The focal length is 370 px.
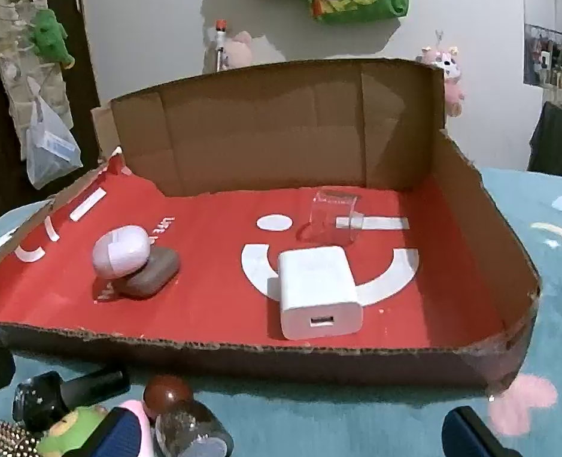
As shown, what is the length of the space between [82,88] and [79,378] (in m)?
1.558

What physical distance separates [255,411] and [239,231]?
0.186 meters

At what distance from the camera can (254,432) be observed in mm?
154

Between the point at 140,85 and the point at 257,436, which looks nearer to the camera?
the point at 257,436

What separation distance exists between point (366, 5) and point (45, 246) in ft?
3.717

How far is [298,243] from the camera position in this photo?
299 mm

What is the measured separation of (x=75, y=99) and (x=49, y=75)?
216 millimetres

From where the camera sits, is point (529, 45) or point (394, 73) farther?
point (529, 45)

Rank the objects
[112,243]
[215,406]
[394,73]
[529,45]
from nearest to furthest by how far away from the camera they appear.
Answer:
[215,406] < [112,243] < [394,73] < [529,45]

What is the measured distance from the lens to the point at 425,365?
0.470 ft

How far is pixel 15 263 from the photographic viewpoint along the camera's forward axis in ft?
0.821

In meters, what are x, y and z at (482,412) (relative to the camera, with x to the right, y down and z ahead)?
(0.100, 0.086, 0.144)

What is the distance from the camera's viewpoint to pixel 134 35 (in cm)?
130.9

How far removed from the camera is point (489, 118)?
119.8cm

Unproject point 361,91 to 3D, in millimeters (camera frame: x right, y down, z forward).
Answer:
(77, -138, 339)

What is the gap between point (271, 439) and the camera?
149 mm

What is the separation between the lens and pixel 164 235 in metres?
0.347

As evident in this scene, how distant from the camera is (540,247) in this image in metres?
0.271

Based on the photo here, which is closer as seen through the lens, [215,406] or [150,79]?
[215,406]

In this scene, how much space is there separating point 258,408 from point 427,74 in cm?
31.9

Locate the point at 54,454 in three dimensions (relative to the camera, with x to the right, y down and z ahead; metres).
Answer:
(-0.102, 0.092, 0.115)

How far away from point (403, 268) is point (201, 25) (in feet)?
4.471

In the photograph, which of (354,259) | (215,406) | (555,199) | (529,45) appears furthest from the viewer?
(529,45)
